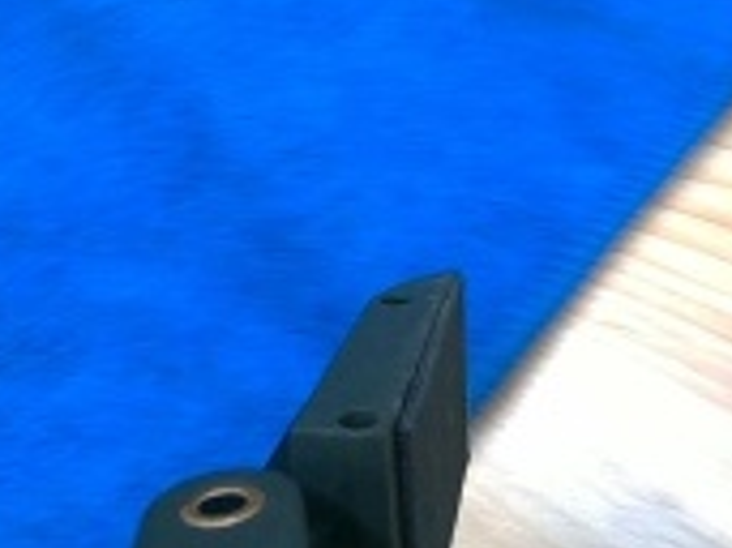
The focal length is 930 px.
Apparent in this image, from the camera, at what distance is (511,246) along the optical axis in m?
0.151

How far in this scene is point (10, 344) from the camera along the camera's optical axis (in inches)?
6.26

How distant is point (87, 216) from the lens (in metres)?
0.174

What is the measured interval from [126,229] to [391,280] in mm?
48

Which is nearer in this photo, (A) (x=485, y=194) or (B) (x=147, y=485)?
(B) (x=147, y=485)

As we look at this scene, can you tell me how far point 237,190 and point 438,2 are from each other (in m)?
0.061

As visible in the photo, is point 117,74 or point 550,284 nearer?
point 550,284

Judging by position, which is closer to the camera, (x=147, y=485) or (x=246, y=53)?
(x=147, y=485)

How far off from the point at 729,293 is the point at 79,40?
0.465 feet

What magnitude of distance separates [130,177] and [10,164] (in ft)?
0.077

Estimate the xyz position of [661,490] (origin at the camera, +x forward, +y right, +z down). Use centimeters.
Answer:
(12.2, 4.0, 3.0)

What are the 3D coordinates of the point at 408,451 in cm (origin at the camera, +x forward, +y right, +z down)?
(7.4, 0.4, 1.4)

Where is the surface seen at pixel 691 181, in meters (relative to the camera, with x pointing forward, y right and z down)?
(0.157, 0.057, -0.016)

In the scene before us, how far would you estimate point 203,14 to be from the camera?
20.7cm

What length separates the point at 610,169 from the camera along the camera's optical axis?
156 millimetres

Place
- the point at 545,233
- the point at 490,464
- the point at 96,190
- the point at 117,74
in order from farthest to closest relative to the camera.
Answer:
the point at 117,74
the point at 96,190
the point at 545,233
the point at 490,464

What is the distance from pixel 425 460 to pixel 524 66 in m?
0.116

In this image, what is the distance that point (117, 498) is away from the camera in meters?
0.137

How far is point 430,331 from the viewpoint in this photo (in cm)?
9.1

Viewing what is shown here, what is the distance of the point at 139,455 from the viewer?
0.141m

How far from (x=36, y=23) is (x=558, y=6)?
0.357 ft

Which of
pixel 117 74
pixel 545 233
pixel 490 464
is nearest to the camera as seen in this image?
pixel 490 464

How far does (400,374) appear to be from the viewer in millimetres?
81
